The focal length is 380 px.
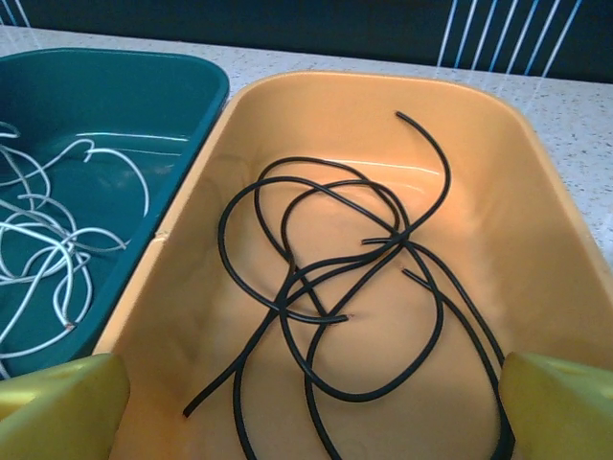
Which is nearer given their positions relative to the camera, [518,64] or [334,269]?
[334,269]

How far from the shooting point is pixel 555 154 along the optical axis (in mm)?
292

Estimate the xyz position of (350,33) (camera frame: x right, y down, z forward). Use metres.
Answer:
(0.046, -0.217, 0.402)

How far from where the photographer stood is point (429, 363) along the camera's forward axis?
171 mm

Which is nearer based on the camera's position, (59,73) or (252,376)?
(252,376)

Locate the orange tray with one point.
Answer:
(542, 202)

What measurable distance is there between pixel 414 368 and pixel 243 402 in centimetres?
7.6

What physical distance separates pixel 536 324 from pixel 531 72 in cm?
34.9

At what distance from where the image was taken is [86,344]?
0.11 meters

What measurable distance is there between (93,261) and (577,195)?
0.31 m

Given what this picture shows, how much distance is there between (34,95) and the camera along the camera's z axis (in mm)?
256

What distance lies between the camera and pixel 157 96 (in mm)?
266

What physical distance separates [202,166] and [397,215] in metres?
0.12

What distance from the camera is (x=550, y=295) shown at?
0.15m

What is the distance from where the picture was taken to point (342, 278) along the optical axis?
20.4 centimetres

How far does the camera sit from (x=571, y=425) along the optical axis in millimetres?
69

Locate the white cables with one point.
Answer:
(48,253)

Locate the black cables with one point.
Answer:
(334, 260)

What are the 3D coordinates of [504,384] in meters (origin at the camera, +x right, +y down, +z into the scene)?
(0.049, 0.037, 0.092)

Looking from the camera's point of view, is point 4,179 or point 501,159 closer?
point 501,159
